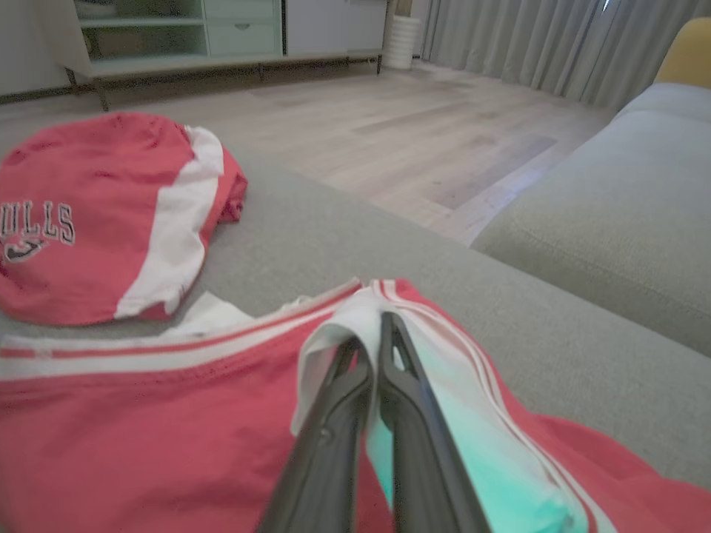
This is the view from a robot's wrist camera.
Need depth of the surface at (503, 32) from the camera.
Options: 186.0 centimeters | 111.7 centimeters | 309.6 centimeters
309.6 centimeters
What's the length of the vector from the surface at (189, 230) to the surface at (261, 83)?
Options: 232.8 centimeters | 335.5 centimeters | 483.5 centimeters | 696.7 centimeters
232.8 centimeters
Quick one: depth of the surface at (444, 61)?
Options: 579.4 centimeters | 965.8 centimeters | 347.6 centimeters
347.6 centimeters
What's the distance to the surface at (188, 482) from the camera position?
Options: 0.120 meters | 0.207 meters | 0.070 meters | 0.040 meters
0.120 meters
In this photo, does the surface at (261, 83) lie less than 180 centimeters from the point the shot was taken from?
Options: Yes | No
No
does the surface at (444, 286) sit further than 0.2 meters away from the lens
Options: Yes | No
Yes
